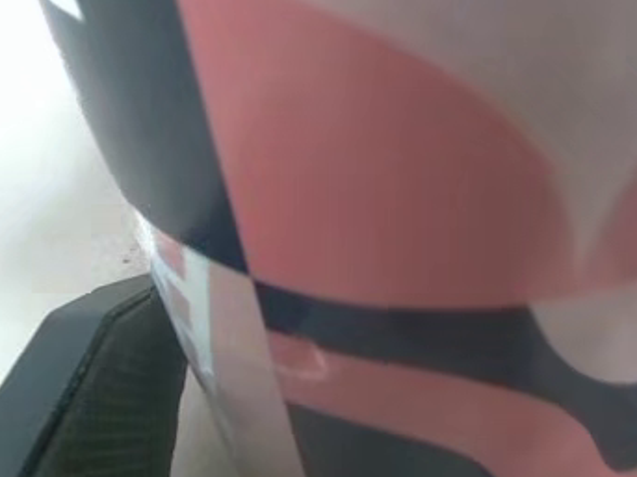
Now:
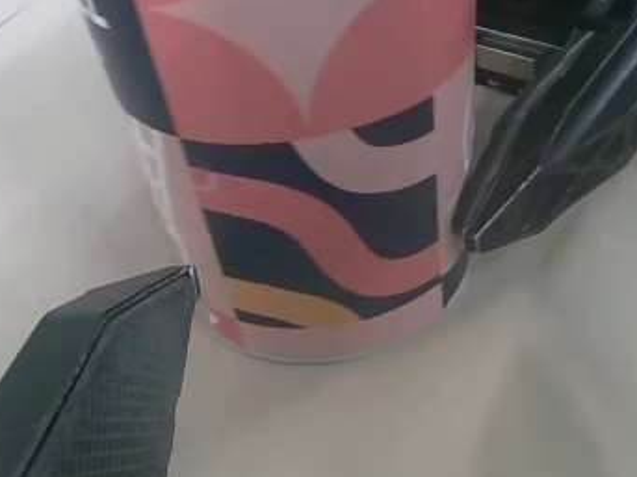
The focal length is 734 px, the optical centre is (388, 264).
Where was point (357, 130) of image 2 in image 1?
moved
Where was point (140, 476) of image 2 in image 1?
on the gripper
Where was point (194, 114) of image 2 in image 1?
moved
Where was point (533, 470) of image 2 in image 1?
out of view
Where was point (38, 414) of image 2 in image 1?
on the gripper
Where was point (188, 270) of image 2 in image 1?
moved
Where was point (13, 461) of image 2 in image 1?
on the gripper
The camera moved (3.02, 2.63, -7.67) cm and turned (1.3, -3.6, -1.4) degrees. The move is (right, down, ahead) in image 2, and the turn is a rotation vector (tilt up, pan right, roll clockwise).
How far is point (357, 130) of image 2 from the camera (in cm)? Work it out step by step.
In image 1: it moved, so can't triangulate
Depth by eye ≈ 10.9 cm
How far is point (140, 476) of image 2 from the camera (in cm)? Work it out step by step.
In image 1: it moves with the camera, so can't triangulate
Depth by eye ≈ 7.8 cm
